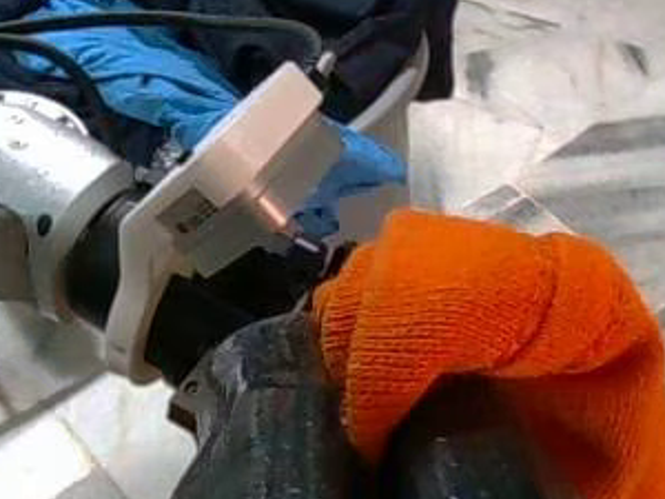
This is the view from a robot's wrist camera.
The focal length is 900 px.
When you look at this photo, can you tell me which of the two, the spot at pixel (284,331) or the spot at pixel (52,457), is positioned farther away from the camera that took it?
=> The spot at pixel (52,457)
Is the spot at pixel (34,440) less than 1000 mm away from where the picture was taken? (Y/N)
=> N
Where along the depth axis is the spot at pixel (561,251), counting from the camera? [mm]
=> 81 mm
